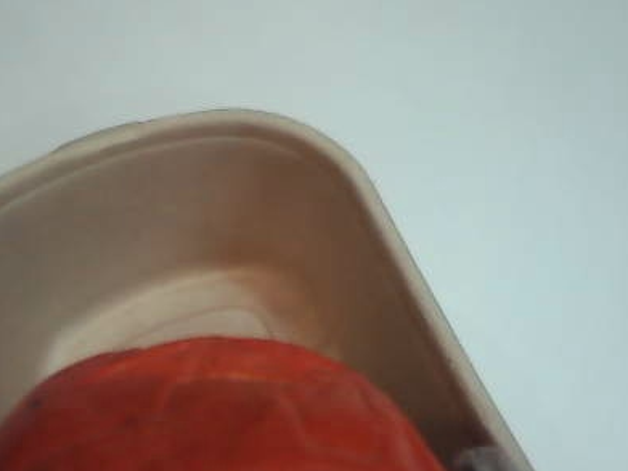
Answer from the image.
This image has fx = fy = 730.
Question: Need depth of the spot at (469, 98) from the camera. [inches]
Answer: That's 9.7 inches.

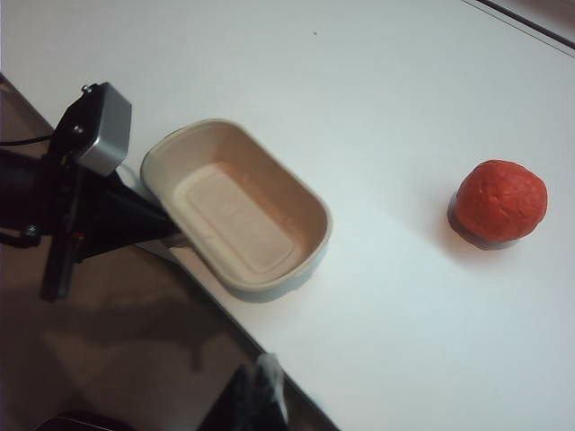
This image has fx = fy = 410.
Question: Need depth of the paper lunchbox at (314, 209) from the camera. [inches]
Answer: That's 15.1 inches.

